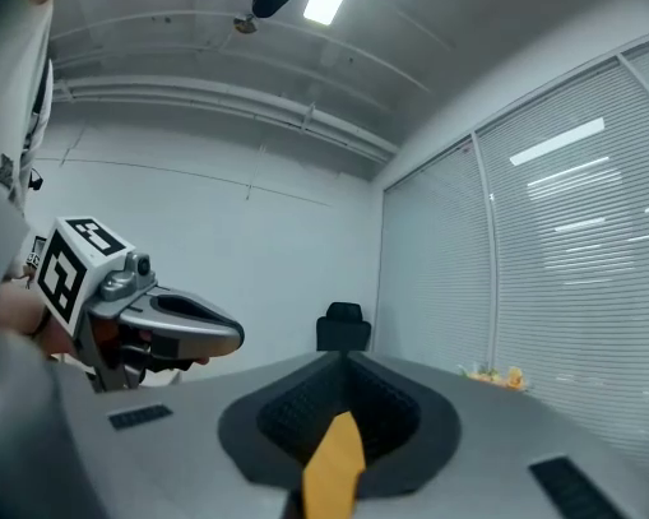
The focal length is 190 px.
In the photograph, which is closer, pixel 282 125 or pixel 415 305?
pixel 415 305

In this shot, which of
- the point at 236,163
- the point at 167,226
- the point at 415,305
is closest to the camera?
the point at 415,305

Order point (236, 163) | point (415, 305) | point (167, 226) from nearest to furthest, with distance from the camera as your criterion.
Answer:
point (415, 305), point (167, 226), point (236, 163)

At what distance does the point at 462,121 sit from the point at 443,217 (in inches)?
29.86

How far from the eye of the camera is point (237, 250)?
1714mm

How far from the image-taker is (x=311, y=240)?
76.07 inches

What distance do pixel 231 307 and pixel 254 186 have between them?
1.184 m

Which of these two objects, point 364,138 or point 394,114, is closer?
point 364,138

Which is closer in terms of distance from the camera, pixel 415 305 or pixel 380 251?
pixel 415 305

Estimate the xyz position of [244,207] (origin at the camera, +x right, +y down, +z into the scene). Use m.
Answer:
(-0.783, -0.503, 1.771)

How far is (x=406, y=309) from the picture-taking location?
1423mm

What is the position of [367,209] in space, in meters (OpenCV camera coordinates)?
(0.503, -0.584, 2.164)

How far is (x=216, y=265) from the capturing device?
1.644 m

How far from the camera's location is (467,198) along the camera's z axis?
1012 mm

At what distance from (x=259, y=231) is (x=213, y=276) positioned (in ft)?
1.934

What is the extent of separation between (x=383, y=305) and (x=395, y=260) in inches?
17.12

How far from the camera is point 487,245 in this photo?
2.825 ft

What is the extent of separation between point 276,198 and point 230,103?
1002 millimetres

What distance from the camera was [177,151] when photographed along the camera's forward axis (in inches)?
63.26

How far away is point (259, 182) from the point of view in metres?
1.837

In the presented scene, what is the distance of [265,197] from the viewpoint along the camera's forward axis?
6.043 feet

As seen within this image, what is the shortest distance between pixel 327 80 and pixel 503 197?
1.940 m

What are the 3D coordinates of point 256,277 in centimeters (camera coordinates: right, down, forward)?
(-62.7, 16.5, 174.0)
